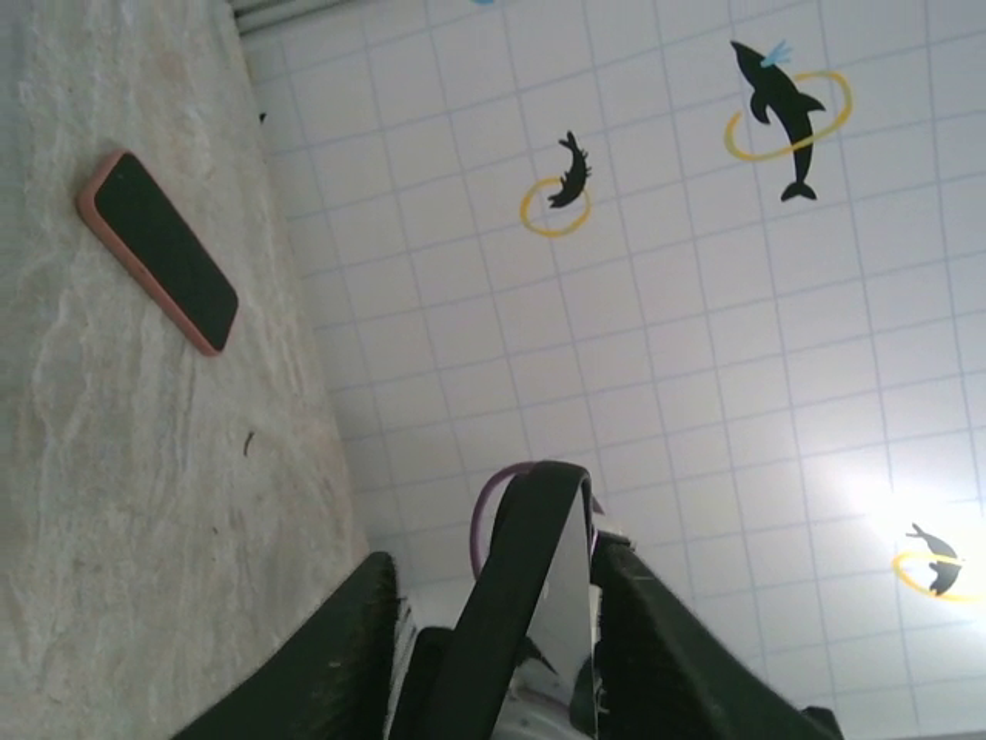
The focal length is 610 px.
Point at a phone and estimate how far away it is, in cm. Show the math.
Pixel: (125, 207)
Endpoints: (96, 171), (229, 331)
Apparent span = √((229 - 96)² + (331 - 171)²) = 208 px
Physical span ≈ 14.7 cm
Distance from the camera = focal length × physical span / apparent span = 610 × 14.7 / 208 = 43.1 cm
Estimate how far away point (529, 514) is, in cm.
11.4
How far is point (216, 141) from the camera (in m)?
0.548
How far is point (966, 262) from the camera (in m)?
0.659
